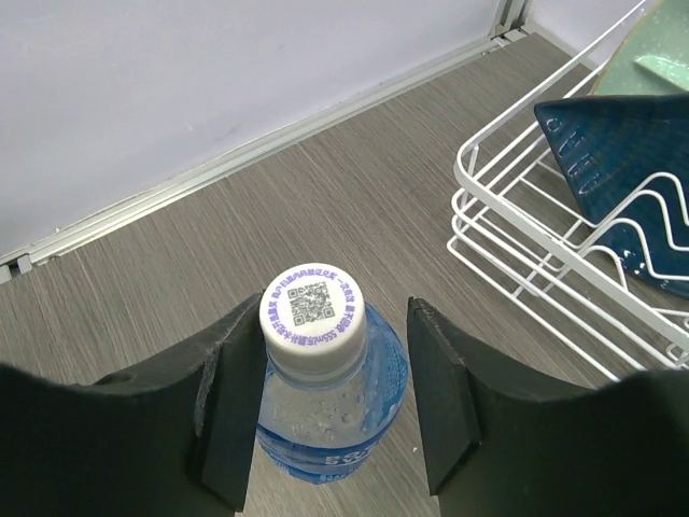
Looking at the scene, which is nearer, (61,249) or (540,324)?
(540,324)

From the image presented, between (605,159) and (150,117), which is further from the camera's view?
(150,117)

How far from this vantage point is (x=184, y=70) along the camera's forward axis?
378 millimetres

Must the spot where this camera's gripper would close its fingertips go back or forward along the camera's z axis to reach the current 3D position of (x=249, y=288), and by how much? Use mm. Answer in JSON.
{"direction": "forward", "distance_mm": 197}

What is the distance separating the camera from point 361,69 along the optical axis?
0.496 metres

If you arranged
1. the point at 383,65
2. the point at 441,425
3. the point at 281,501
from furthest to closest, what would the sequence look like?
the point at 383,65 > the point at 281,501 > the point at 441,425

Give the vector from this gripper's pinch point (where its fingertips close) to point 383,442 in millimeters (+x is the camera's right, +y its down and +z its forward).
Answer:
(29, 108, 138)

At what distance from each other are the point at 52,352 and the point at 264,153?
0.253 metres

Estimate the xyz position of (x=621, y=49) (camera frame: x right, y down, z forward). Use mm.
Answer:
(227, -172, 343)

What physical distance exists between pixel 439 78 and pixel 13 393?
501mm

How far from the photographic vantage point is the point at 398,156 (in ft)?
1.361

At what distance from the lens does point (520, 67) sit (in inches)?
18.89

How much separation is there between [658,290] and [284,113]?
0.397 m

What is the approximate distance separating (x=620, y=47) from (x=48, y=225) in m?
0.544

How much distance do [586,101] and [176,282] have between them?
0.336 metres

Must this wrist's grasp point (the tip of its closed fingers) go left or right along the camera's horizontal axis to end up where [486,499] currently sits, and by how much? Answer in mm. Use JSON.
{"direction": "right", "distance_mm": 27}

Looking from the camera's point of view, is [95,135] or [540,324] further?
[95,135]

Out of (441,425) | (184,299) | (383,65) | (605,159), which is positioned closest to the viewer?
(441,425)

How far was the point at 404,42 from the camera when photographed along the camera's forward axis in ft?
1.647

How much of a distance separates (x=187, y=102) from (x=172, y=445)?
0.403 m

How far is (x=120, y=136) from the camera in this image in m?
0.391

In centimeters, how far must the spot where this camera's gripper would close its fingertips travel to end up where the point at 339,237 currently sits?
22.3

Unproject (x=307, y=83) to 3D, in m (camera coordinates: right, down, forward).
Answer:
(-0.043, -0.194, 0.467)

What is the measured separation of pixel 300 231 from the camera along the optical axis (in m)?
0.373

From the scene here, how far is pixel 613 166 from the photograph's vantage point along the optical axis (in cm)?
30.2

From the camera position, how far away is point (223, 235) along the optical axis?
0.373m

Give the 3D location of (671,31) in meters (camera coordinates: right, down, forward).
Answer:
(0.252, -0.175, 0.324)
